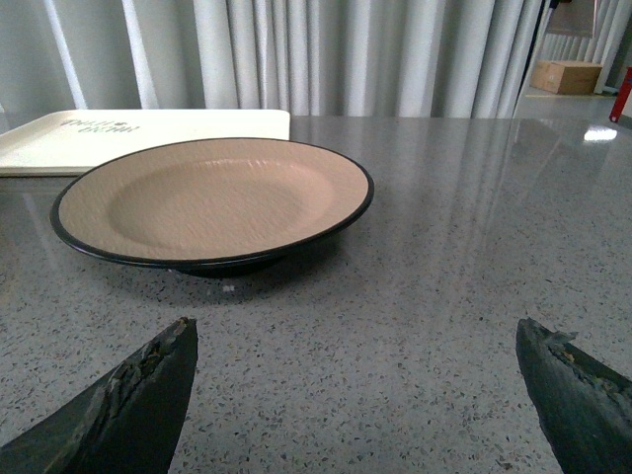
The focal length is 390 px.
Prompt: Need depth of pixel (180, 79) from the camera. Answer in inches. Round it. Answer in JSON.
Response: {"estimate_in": 27}

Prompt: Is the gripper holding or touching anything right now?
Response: No, its fingers are open with nothing between them.

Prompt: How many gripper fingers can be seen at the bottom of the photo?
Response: Two fingers

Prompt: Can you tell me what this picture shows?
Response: An empty beige plate with a black rim sits on a speckled grey surface, with a flat cream-coloured item behind it, a pale curtain and a cardboard box in the background, and two dark gripper fingers in the foreground.

